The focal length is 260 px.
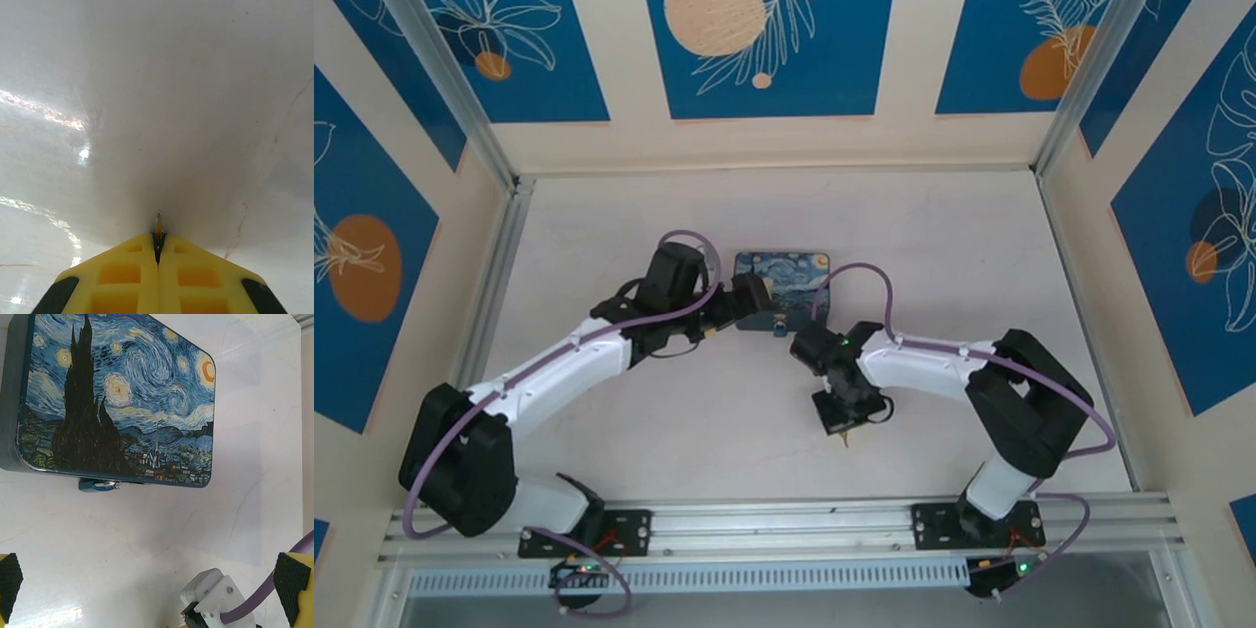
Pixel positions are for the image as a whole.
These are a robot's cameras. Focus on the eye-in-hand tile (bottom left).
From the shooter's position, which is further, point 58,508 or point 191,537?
point 191,537

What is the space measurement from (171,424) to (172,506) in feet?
0.45

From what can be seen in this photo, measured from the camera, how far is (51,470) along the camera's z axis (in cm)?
14.2

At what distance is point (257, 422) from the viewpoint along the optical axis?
18.99 inches

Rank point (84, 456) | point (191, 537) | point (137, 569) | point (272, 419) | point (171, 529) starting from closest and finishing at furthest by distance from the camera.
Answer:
point (84, 456) → point (137, 569) → point (171, 529) → point (191, 537) → point (272, 419)

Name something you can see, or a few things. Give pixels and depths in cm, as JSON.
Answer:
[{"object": "tin", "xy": [121, 399], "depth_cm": 17.6}, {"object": "padlock", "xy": [98, 485], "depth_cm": 21.4}]

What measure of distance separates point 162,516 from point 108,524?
76 mm

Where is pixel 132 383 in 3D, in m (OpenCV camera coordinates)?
(-0.018, -0.063, 0.183)

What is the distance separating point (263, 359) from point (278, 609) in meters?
0.49

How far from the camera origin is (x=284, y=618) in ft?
1.77

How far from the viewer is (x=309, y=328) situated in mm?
676

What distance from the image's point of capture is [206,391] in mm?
244

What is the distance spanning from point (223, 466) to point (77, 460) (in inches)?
11.37

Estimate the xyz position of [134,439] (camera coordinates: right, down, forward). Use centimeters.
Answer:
(-1.6, -2.3, 18.4)

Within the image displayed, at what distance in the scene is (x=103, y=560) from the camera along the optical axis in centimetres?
24.8

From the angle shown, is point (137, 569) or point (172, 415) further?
point (137, 569)

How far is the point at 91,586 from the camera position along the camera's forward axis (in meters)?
0.24

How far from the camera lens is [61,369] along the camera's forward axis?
147mm
